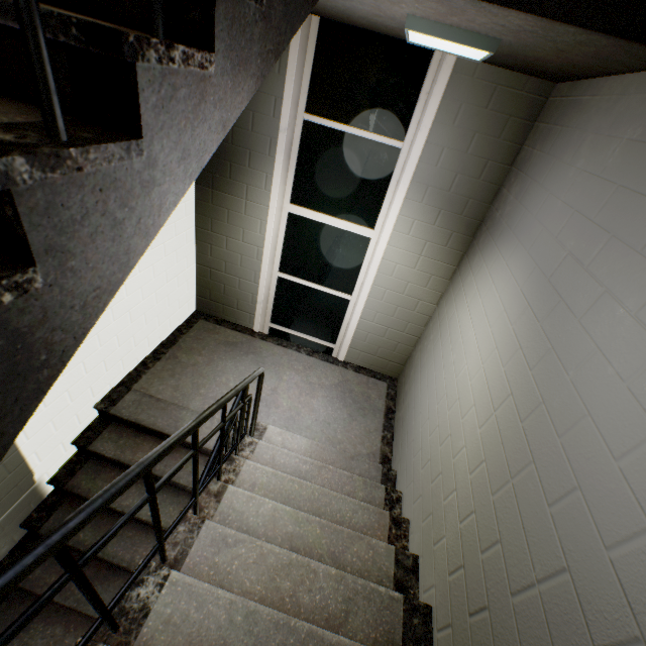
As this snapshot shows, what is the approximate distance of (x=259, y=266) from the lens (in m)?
3.98

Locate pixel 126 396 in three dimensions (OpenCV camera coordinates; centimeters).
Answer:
(-201, 75, 331)

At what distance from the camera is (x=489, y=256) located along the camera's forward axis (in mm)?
2641

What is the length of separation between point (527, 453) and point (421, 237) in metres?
2.40

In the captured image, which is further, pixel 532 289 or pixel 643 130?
pixel 532 289

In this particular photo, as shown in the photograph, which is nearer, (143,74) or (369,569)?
(143,74)

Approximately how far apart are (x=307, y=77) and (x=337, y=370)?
320 centimetres

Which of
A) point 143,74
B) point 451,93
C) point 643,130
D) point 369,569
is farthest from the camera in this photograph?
point 451,93

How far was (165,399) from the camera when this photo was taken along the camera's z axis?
3.39 metres

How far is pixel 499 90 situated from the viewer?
101 inches

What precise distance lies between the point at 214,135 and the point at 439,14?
55.5 inches

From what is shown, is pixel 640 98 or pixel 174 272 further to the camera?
pixel 174 272

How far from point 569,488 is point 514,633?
22.8 inches

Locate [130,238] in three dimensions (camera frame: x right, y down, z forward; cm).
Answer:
(-46, -20, 77)

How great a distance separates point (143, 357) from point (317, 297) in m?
2.19

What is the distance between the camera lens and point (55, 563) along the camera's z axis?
273 centimetres

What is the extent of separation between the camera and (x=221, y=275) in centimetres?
418

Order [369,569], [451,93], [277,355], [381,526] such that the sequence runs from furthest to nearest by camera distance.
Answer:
1. [277,355]
2. [451,93]
3. [381,526]
4. [369,569]

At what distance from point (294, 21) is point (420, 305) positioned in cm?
297

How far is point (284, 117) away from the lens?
3.00 m

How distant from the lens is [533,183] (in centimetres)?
228

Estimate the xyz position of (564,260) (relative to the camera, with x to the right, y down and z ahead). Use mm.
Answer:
(1220, -313, 1630)

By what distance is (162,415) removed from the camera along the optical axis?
324 cm
